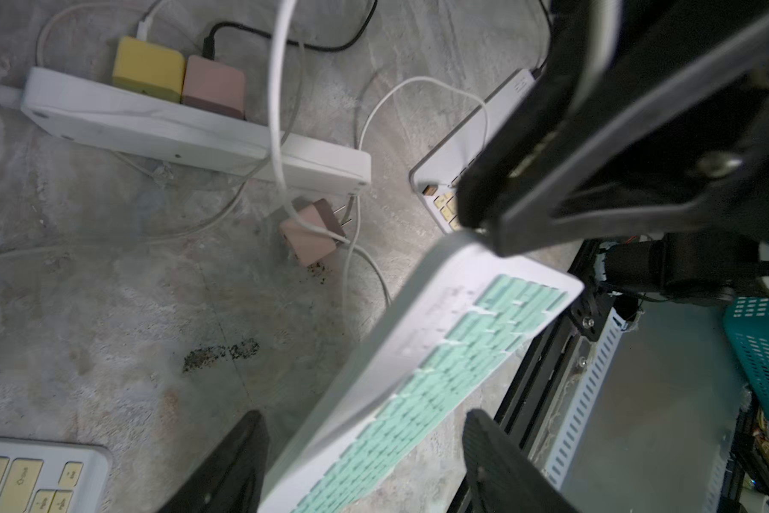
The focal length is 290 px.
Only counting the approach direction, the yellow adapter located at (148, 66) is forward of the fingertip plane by 7.1 in.
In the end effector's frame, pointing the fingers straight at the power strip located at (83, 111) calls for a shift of 6.7 in left and 3.4 in up.
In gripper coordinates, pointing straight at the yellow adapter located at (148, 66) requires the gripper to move up.
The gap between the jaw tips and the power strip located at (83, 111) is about 9.2 in.
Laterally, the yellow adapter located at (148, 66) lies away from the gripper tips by 6.0 in left.
